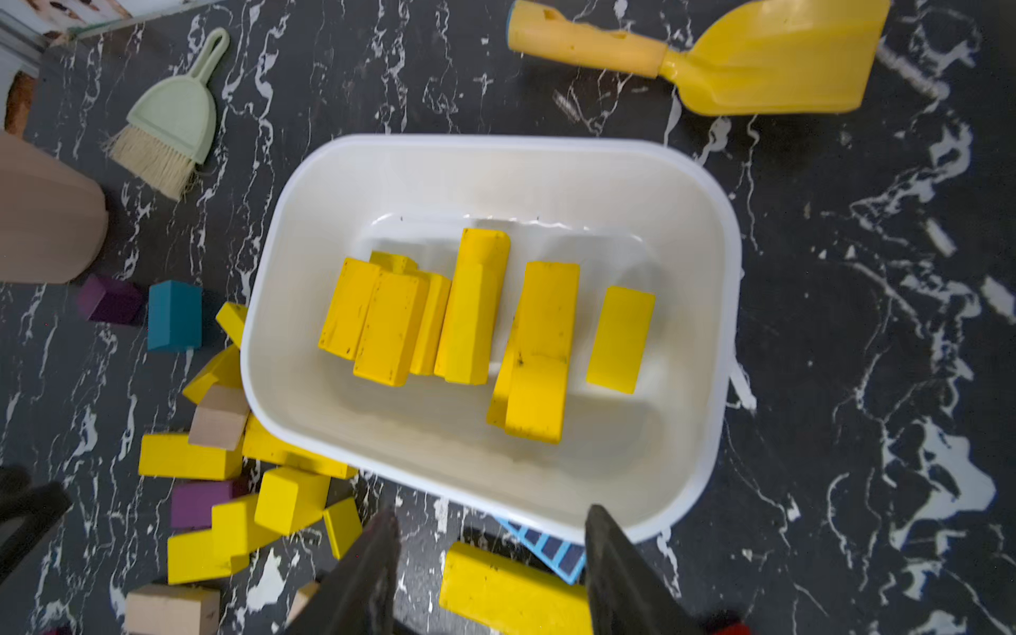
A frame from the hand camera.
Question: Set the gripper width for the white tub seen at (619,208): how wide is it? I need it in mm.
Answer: about 162 millimeters

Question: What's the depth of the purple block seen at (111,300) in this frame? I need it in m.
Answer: about 0.305 meters

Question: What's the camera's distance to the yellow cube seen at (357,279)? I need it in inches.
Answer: about 9.1 inches

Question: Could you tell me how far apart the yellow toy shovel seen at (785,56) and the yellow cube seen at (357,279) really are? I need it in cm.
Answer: about 27.6 centimeters

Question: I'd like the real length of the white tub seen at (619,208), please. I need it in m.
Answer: about 0.244 meters

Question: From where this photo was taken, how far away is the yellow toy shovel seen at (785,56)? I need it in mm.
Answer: about 198 millimeters

